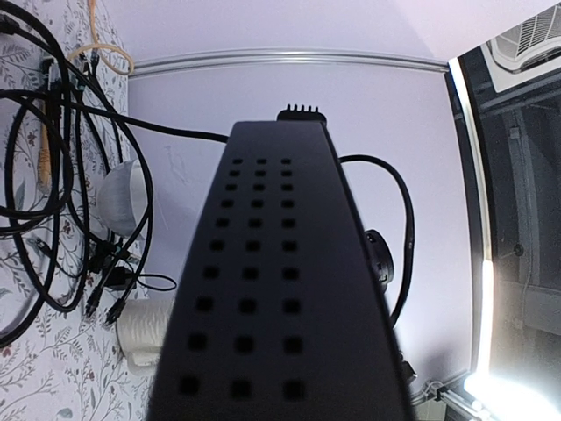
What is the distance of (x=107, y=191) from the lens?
0.351 meters

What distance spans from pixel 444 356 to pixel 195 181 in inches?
36.25

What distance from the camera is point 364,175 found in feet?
2.459

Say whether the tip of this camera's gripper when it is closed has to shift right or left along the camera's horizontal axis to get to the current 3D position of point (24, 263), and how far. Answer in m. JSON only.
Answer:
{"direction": "left", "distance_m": 0.182}

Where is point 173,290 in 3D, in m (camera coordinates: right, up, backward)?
(-0.231, -0.186, -0.616)

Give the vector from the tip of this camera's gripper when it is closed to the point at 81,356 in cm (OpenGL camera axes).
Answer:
(-20.6, -10.5, -14.5)

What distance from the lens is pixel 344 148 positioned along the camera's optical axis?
73.9 cm

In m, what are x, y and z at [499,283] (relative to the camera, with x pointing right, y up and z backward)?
(1.755, -0.612, -1.868)

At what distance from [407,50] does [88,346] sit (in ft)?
3.114

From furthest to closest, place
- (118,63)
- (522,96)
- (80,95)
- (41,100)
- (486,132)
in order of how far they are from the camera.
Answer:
(486,132)
(522,96)
(118,63)
(80,95)
(41,100)

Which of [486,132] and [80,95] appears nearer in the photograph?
[80,95]

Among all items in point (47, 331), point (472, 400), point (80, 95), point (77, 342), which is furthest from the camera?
point (472, 400)

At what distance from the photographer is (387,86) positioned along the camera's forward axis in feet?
2.538

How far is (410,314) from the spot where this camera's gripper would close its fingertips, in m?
0.814

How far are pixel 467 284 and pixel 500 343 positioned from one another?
6.385 ft

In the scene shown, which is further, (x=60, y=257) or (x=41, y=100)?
(x=60, y=257)

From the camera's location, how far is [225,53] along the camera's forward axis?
66.2 cm

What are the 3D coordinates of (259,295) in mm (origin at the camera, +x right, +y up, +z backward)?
(-3, -13, -43)

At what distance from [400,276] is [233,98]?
63.7cm

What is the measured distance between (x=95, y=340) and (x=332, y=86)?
751 mm

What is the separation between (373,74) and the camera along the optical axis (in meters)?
0.765

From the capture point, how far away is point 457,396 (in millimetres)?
634

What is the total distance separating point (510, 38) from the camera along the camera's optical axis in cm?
131.0

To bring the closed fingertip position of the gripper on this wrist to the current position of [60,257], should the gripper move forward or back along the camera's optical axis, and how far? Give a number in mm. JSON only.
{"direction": "forward", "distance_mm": 153}

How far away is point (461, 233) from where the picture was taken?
0.818 meters

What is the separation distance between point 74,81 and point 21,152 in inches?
5.54

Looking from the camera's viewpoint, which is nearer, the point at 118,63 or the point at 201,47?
the point at 118,63
